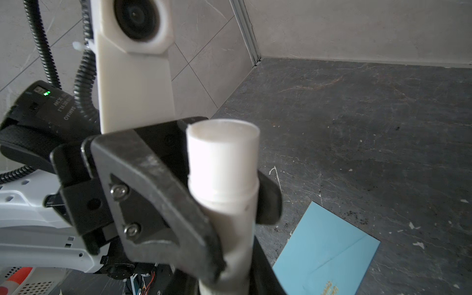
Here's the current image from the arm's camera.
To grab the light blue envelope, should the gripper move toward the right or left side of the image?
right
Suppose a check flags an error unless the light blue envelope sits left of the gripper from the camera's view. Would the check pass?
no
